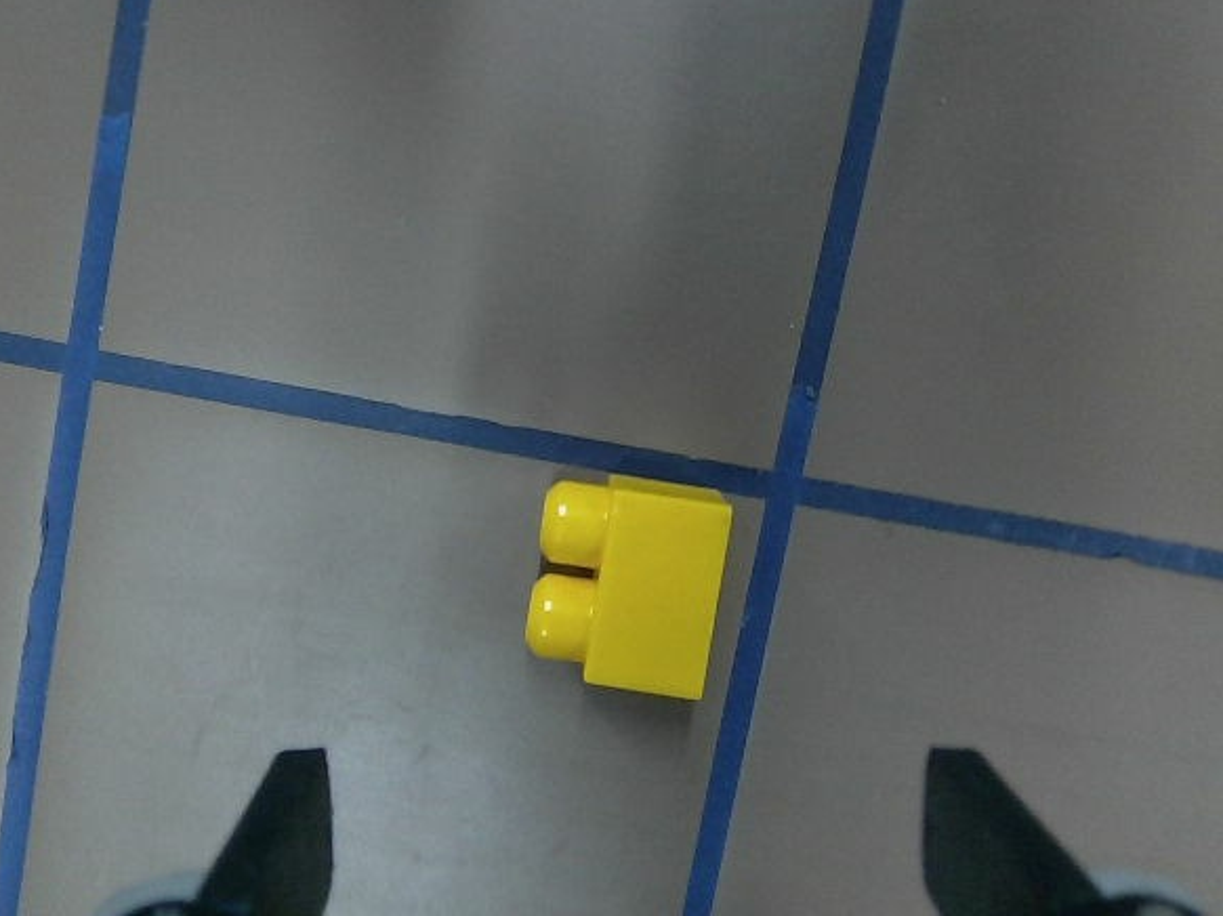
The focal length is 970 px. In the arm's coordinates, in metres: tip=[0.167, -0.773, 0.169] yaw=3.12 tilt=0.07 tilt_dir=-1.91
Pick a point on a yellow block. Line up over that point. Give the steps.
Yellow block: pixel (641, 591)
Where the gripper would land: (592, 579)
Offset right in the image: about 0.015 m
Offset up in the image: about -0.004 m
Image right, in the arm's axes = (cos(yaw), sin(yaw)) = (cos(3.12), sin(3.12)) = (-1.000, 0.022)
Image up, in the arm's axes = (-sin(yaw), cos(yaw)) = (-0.022, -1.000)
Move = offset right * image right + offset up * image up = 0.015 * (-1.000, 0.022) + (-0.004) * (-0.022, -1.000) = (-0.015, 0.004) m
Target = tip + move = (0.167, -0.773) + (-0.015, 0.004) = (0.152, -0.769) m
Distance to move = sqrt((-0.015)^2 + 0.004^2) = 0.016 m
Lined up before moving (within 0.02 m)? 0.016 < 0.02, so yes
